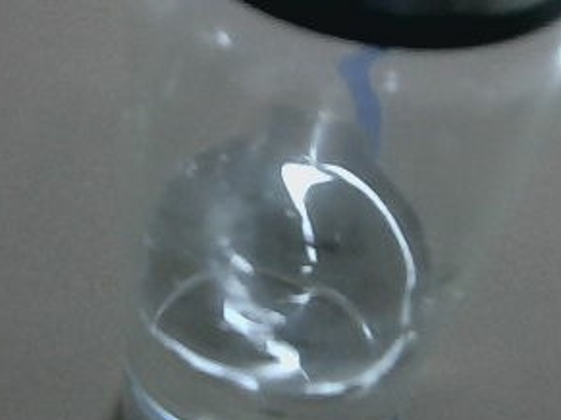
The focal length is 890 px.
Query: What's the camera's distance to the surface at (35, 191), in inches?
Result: The surface at (35, 191) sits about 9.8in away.
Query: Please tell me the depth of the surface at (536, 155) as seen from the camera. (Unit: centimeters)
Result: Somewhere near 28.5cm.
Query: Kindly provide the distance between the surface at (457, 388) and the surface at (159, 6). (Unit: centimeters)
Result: The distance is about 15.6cm.
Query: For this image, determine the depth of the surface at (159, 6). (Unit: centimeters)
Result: About 29.6cm from the camera.
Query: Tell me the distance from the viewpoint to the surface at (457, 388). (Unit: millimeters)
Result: Approximately 235mm.
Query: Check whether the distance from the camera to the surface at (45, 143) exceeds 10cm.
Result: Yes
